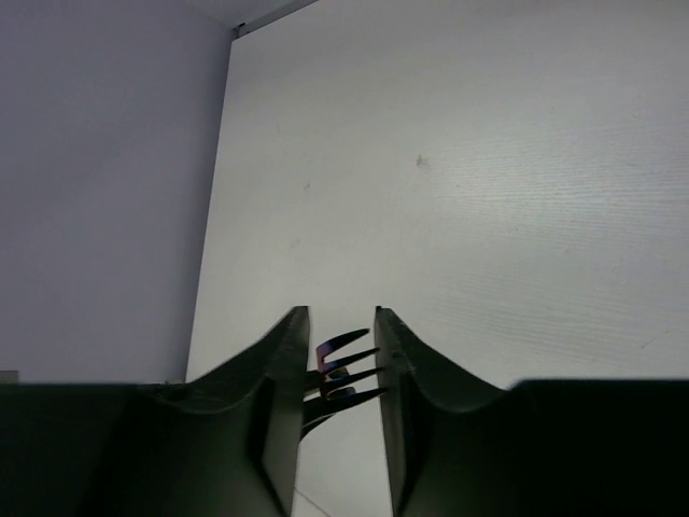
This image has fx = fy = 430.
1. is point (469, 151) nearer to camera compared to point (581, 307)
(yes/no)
no
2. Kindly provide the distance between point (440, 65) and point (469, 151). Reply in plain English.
As the crow flies, point (440, 65) to point (469, 151) is 4.4 inches.
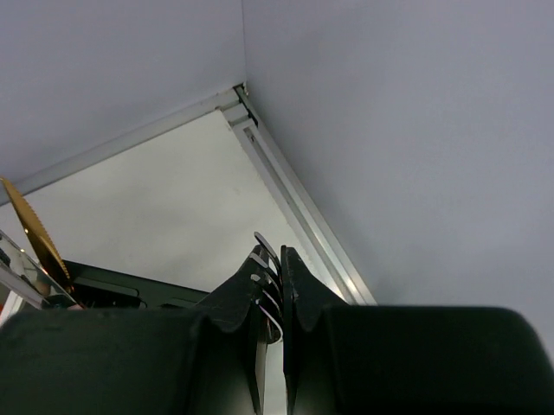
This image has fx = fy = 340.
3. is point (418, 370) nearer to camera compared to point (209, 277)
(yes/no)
yes
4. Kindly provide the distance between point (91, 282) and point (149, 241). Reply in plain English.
As the crow flies, point (91, 282) to point (149, 241) is 5.7 inches.
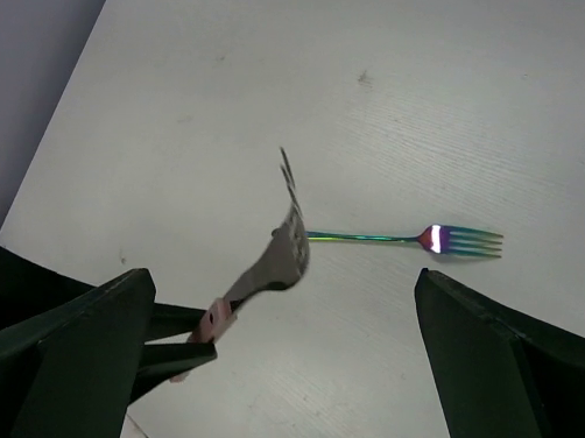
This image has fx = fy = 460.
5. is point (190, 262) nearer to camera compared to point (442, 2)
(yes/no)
no
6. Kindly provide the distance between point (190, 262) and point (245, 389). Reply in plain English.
As the crow flies, point (190, 262) to point (245, 389) is 5.9 inches.
